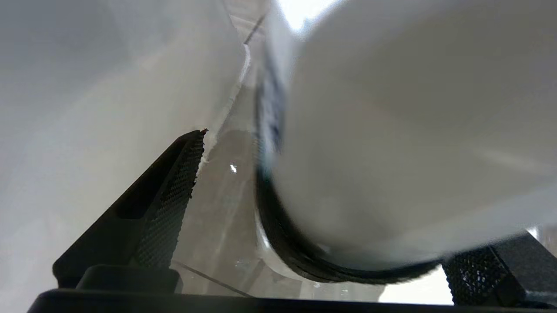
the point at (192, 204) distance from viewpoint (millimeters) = 233
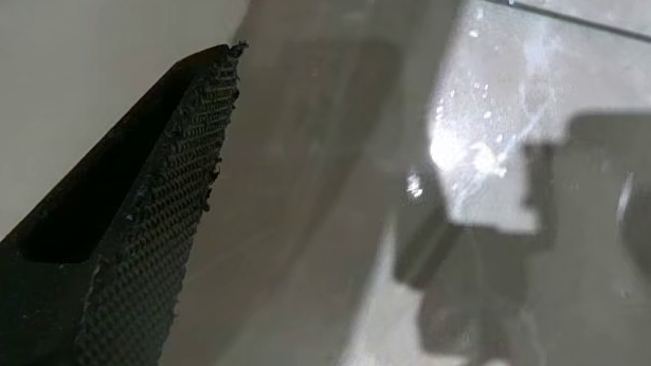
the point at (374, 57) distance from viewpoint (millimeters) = 266
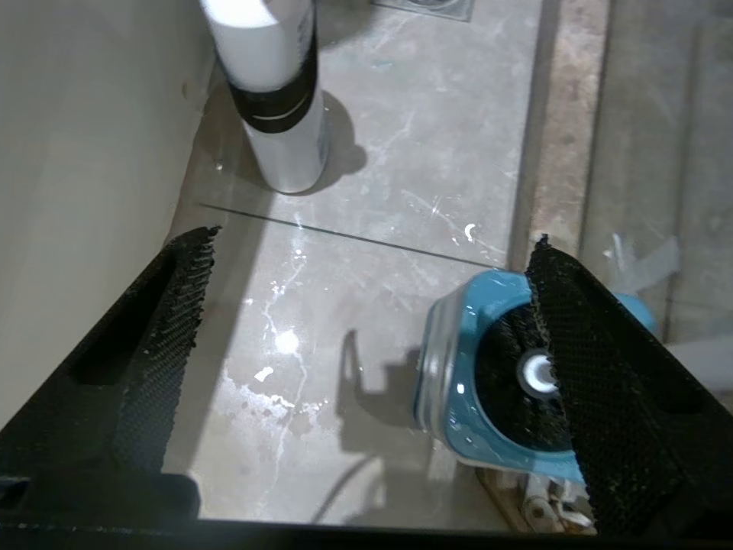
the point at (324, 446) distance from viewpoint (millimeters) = 419
